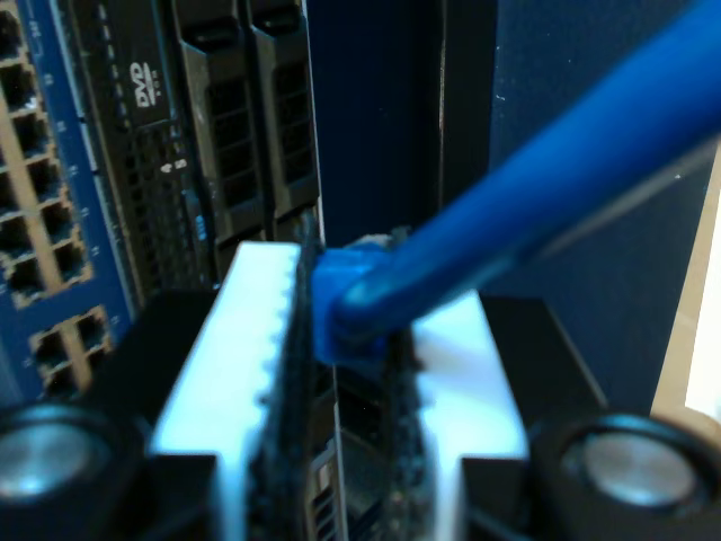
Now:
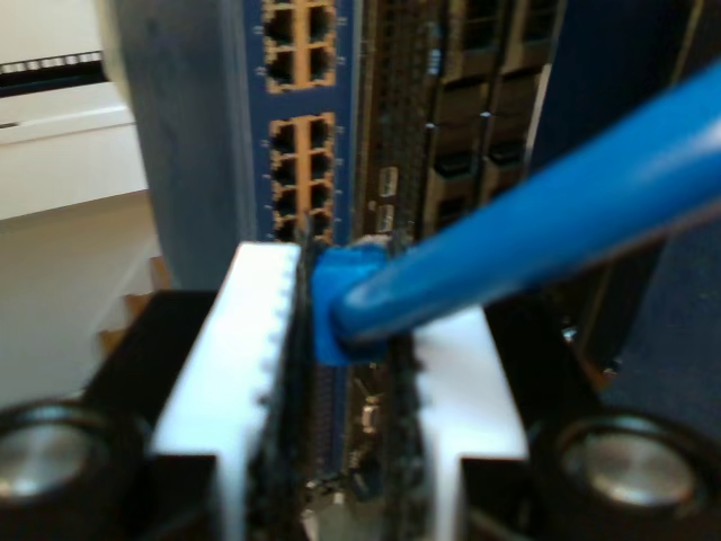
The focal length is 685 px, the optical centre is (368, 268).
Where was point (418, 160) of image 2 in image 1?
hidden
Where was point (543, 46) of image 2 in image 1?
[309, 183]
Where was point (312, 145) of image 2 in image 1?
[87, 348]
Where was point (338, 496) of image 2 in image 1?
out of view
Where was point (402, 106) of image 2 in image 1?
[180, 278]
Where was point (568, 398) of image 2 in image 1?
on the gripper
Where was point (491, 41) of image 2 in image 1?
[256, 191]
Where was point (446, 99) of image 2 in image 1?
[226, 258]
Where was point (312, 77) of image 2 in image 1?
[66, 278]
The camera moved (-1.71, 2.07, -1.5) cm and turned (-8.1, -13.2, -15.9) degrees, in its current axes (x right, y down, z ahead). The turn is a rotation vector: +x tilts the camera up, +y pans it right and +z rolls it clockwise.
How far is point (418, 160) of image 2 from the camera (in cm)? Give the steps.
In image 1: hidden, so can't triangulate
Depth ~ 28.1 cm
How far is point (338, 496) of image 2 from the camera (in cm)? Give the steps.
In image 1: out of view, so can't triangulate
Depth ~ 39.2 cm
